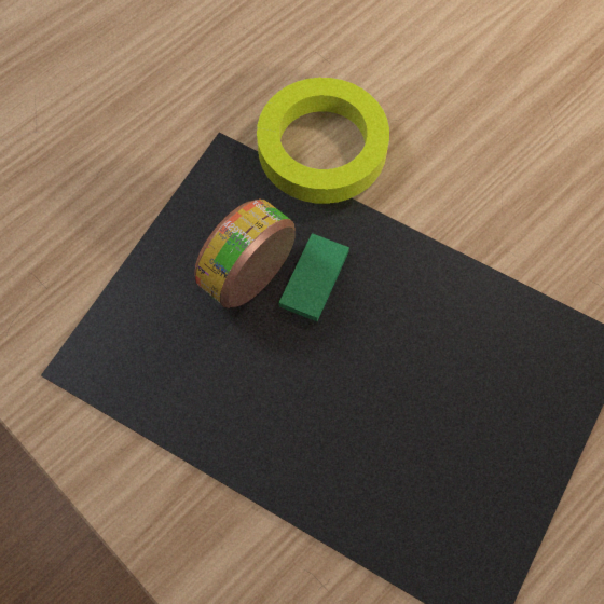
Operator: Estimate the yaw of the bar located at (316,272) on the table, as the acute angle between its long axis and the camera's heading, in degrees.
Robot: 23
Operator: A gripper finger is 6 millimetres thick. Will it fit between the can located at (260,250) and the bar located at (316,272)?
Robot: Yes
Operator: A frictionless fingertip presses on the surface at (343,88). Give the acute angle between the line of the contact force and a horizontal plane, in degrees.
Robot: 90
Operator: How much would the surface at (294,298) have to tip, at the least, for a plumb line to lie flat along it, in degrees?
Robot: 90
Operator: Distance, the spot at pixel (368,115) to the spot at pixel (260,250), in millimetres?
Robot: 185
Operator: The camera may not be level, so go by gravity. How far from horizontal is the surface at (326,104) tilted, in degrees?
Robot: 90
